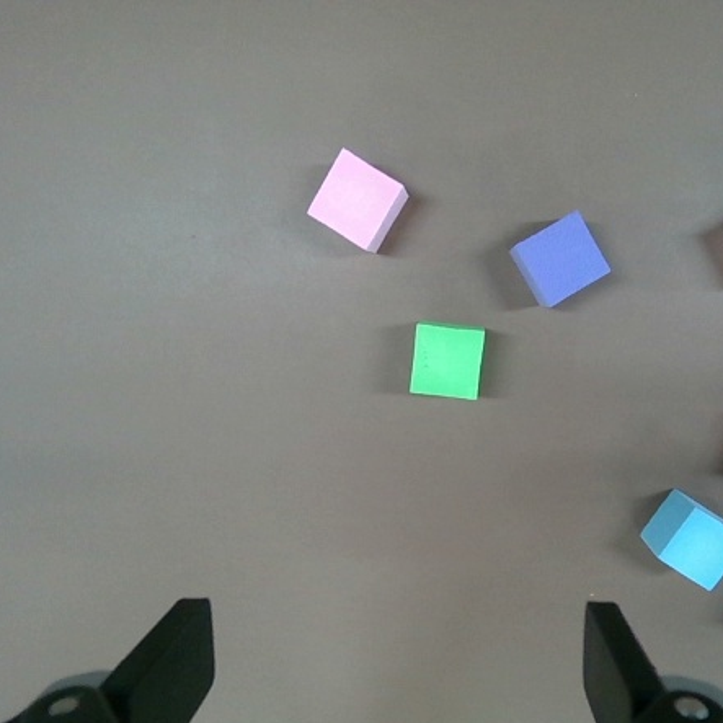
[request] The gripper must shift which way to line up with the pink matte foam cube located at <358, 203>, left or right?
[reply] left
[request] Is the target, the blue block located at <560, 260>, left or right of where the fingers are?
[reply] right
[request] What's the image-vertical offset of the blue block located at <560, 260> from the gripper's line in the wrist camera, in cm? Just the number. Positive means up.
[reply] 14.7
[request] Tool tip moves 20 centimetres along its heading. Still short of the pink matte foam cube located at <358, 203> afterwards? Answer yes or no.
[reply] yes
[request] From the wrist camera's point of view, how high or low is the pink matte foam cube located at <358, 203> relative to the gripper's aim, in cm? Just the number. Use signs: + is up.
[reply] 19.4
